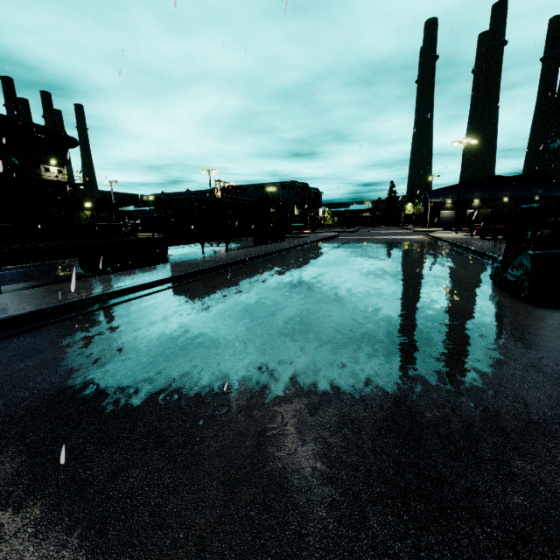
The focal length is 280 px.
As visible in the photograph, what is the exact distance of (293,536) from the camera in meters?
1.75

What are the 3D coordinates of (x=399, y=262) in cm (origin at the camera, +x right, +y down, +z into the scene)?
(564, -81, 1321)

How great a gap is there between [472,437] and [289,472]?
1.70 metres

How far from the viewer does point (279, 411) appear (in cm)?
293

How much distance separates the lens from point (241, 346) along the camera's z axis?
14.8ft

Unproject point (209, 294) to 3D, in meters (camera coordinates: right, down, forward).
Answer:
(-2.03, 0.42, 8.05)

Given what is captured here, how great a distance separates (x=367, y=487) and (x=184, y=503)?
133 centimetres

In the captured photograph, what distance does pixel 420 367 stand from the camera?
12.3ft

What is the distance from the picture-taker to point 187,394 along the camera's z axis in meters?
3.28

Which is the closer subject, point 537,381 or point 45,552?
point 45,552

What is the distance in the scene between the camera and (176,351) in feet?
14.5

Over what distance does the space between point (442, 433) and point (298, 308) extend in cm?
414

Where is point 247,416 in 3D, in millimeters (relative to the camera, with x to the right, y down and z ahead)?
(-336, 1400, 2863)

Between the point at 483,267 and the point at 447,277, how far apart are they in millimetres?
3239

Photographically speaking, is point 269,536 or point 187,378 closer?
point 269,536

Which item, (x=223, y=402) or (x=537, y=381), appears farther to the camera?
(x=537, y=381)

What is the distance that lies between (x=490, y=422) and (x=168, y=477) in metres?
2.95

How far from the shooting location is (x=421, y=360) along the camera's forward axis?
3.94 metres

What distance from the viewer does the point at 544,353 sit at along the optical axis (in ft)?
13.2

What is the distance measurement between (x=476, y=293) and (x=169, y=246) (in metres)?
22.5

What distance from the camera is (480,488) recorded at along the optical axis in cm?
204

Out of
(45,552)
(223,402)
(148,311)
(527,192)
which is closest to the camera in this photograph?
(45,552)

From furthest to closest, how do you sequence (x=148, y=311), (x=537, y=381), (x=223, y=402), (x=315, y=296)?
(x=315, y=296) → (x=148, y=311) → (x=537, y=381) → (x=223, y=402)
